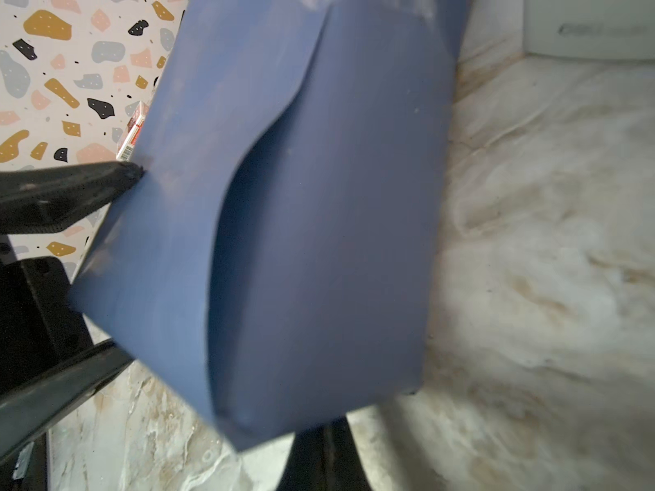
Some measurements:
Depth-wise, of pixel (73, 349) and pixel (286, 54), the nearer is pixel (286, 54).
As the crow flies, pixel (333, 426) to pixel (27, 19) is 0.745 m.
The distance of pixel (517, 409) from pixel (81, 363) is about 0.146 m.
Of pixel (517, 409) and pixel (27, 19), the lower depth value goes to pixel (517, 409).
